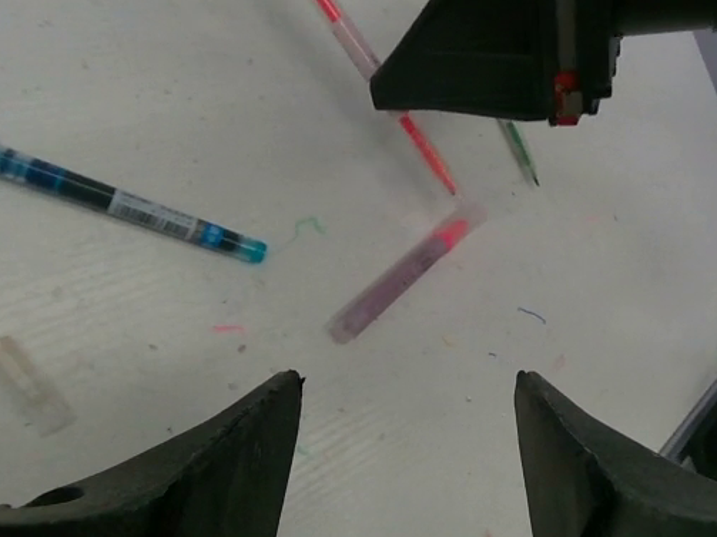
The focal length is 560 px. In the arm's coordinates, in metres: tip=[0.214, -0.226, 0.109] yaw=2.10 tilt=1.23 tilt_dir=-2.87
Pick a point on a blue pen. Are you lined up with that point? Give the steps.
Blue pen: pixel (119, 201)
Spot straight below the gripper: (268, 406)
Gap right in the image ~ -0.067 m
Gap up in the image ~ 0.068 m
Image right, in the arm's axes = (cos(yaw), sin(yaw)) = (cos(2.10), sin(2.10)) = (-0.505, 0.863)
Image up, in the arm's axes = (-sin(yaw), cos(yaw)) = (-0.863, -0.505)
Move = gap right * image right + gap up * image up = -0.067 * (-0.505, 0.863) + 0.068 * (-0.863, -0.505) = (-0.025, -0.092) m
New position = tip + move = (0.214, -0.226) + (-0.025, -0.092) = (0.189, -0.318) m
Distance to move = sqrt((-0.025)**2 + (-0.092)**2) = 0.095 m
Lined up (within 0.02 m)? 0.095 >= 0.02, so no
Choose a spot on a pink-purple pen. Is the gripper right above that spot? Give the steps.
Pink-purple pen: pixel (404, 271)
Spot straight below the gripper: (268, 406)
Gap right in the image ~ 0.060 m
Gap up in the image ~ 0.068 m
Image right, in the arm's axes = (cos(yaw), sin(yaw)) = (cos(2.10), sin(2.10)) = (-0.505, 0.863)
Image up, in the arm's axes = (-sin(yaw), cos(yaw)) = (-0.863, -0.505)
Move = gap right * image right + gap up * image up = 0.060 * (-0.505, 0.863) + 0.068 * (-0.863, -0.505) = (-0.089, 0.017) m
New position = tip + move = (0.214, -0.226) + (-0.089, 0.017) = (0.125, -0.209) m
Distance to move = sqrt((-0.089)**2 + 0.017**2) = 0.091 m
Lined up (within 0.02 m)? 0.091 >= 0.02, so no
